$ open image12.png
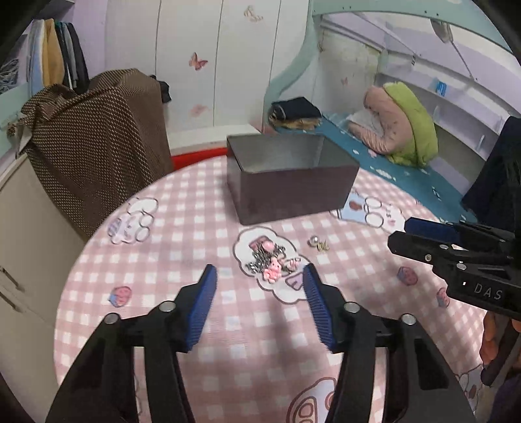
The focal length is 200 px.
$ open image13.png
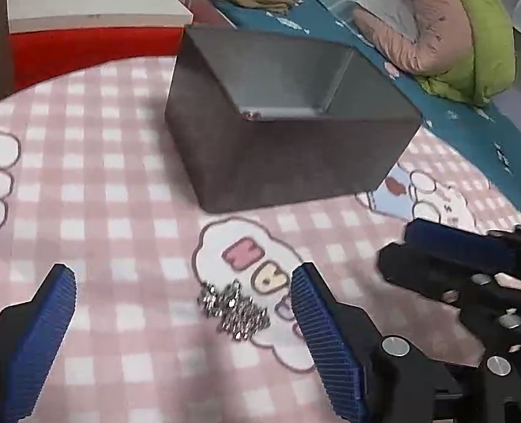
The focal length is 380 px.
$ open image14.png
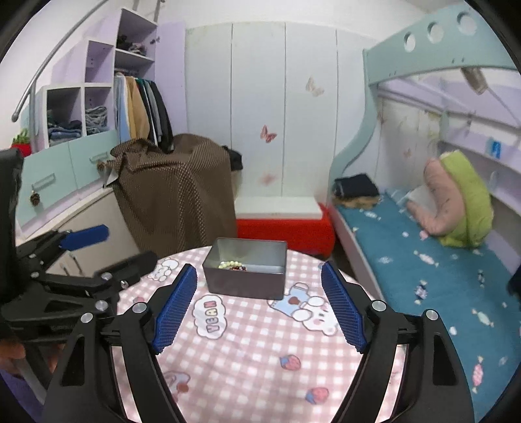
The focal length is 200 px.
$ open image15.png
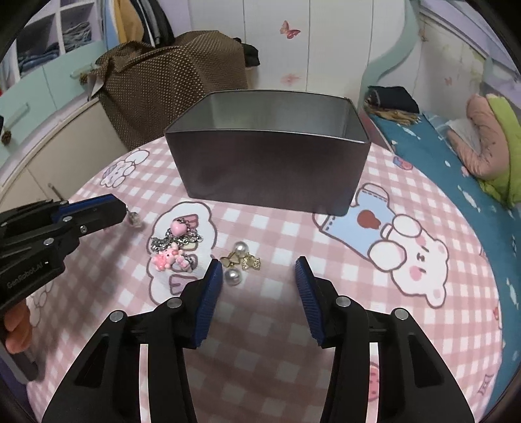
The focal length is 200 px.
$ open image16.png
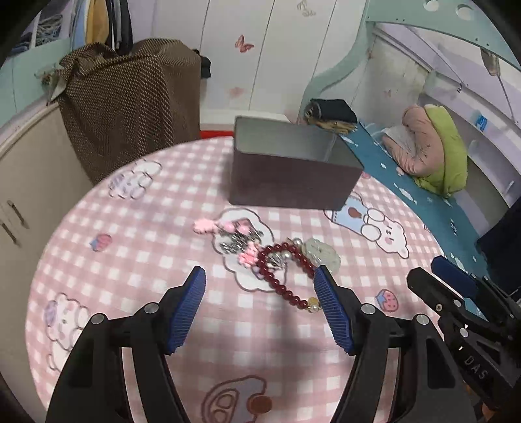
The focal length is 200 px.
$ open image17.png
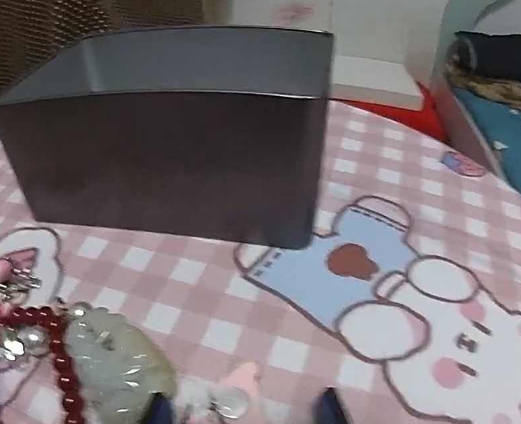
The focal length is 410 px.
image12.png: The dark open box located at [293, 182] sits 200 mm from the camera.
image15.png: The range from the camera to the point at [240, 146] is 125 mm.
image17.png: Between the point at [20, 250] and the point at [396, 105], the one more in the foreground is the point at [20, 250].
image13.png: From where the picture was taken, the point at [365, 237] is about 248 mm away.
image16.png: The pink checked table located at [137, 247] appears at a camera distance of 166 mm.
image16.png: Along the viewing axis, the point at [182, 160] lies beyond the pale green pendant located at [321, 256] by 74 mm.
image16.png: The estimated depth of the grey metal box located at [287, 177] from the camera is 200 mm.
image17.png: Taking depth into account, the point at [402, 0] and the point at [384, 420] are 1430 mm apart.
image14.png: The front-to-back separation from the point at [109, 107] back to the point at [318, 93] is 441 mm.
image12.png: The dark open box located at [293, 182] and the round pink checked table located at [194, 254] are 122 mm apart.
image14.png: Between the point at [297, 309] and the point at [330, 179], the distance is 1398 mm.
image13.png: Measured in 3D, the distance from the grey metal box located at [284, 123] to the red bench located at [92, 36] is 1050 mm.
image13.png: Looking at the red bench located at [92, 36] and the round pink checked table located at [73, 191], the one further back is the red bench.
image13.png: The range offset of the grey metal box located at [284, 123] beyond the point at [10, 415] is 120 mm.
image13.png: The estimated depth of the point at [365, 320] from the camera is 96 mm.
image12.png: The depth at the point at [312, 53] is 1139 mm.
